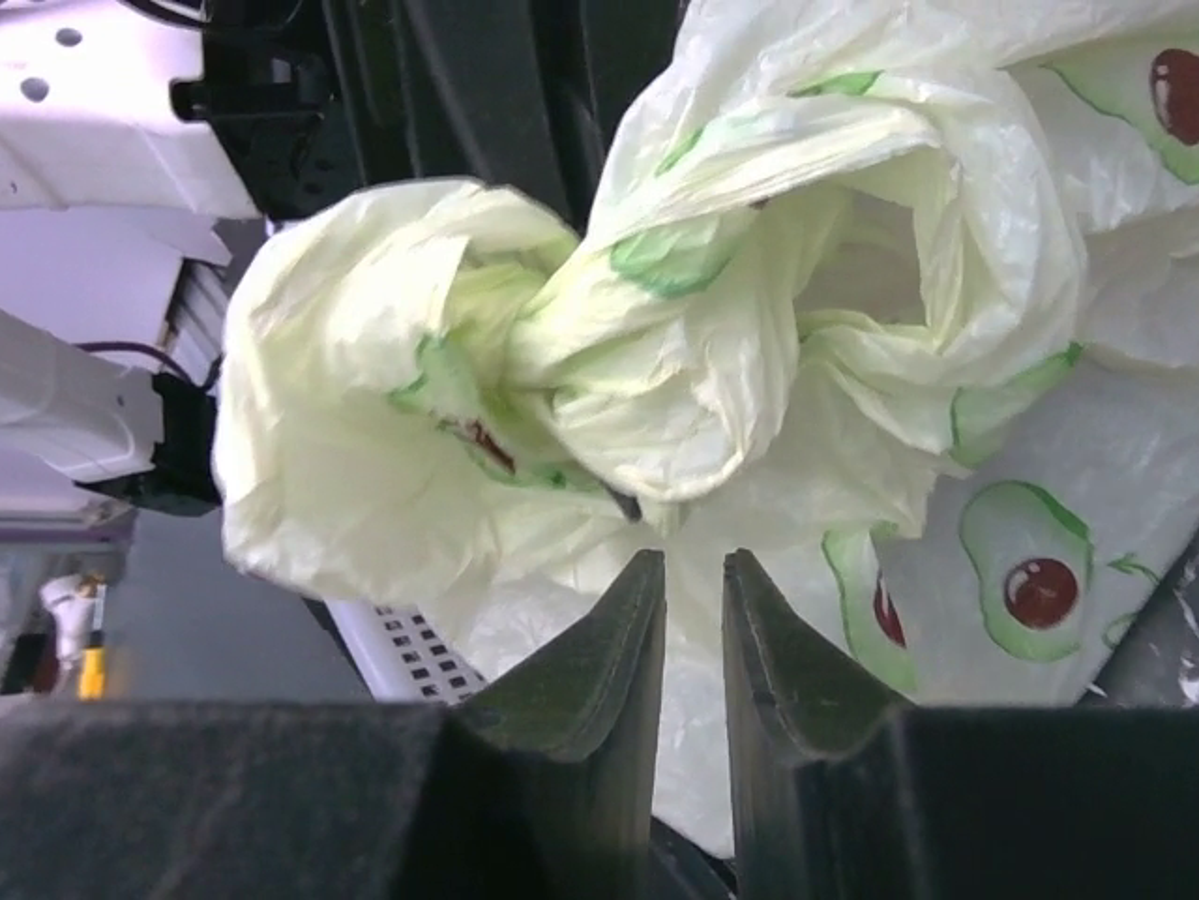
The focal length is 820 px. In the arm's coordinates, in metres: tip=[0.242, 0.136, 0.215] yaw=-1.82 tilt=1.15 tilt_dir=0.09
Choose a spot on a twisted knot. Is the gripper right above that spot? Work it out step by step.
Twisted knot: pixel (750, 319)
Going straight down, the gripper lands at: (819, 567)
Error right in the image ≈ 0.021 m (measured in the arm's xy plane; from this camera angle, the point appears left of the landing spot)
Error up in the image ≈ 0.039 m
Image right, in the arm's axes = (cos(yaw), sin(yaw)) = (cos(-1.82), sin(-1.82)) = (-0.247, -0.969)
Image up, in the arm's axes = (-sin(yaw), cos(yaw)) = (0.969, -0.247)
Move = error right × image right + error up × image up = 0.021 × (-0.247, -0.969) + 0.039 × (0.969, -0.247) = (0.033, -0.030) m
New position = tip + move = (0.242, 0.136) + (0.033, -0.030) = (0.275, 0.106) m
Distance to move = √(0.033² + (-0.030)²) = 0.045 m
Lined up (within 0.02 m)? 0.045 ≥ 0.02, so no
